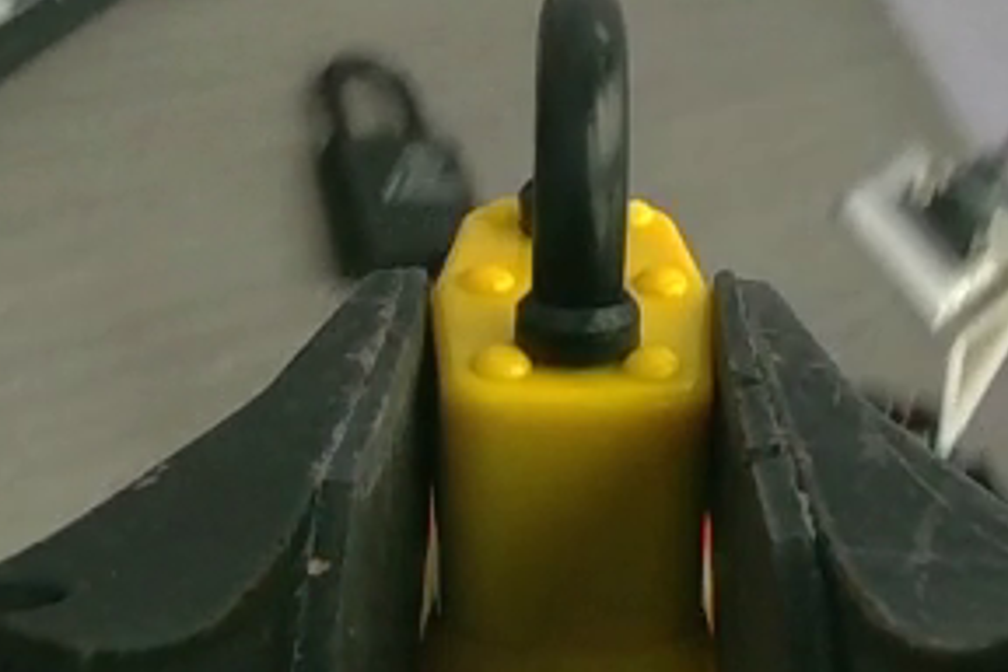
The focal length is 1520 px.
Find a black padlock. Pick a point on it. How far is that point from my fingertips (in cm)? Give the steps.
Where the fingertips would meet: at (555, 314), depth ≈ 14.9 cm
Black padlock: at (383, 166), depth ≈ 51.3 cm
Ahead = object depth - fingertip depth = 51.3 - 14.9 = 36.4 cm
Right of the fingertips ≈ -6.6 cm
Down from the fingertips ≈ -0.5 cm
Straight-line distance = sqrt(ahead^2 + right^2 + down^2) = sqrt(36.4^2 + (-6.6)^2 + (-0.5)^2) = 37.0 cm
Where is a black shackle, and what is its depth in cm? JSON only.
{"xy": [579, 124], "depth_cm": 12.1}
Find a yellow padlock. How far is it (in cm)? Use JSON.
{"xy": [575, 509], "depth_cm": 11.9}
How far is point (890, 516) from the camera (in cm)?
8.8
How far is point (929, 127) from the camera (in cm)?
81.4
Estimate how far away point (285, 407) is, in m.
0.11
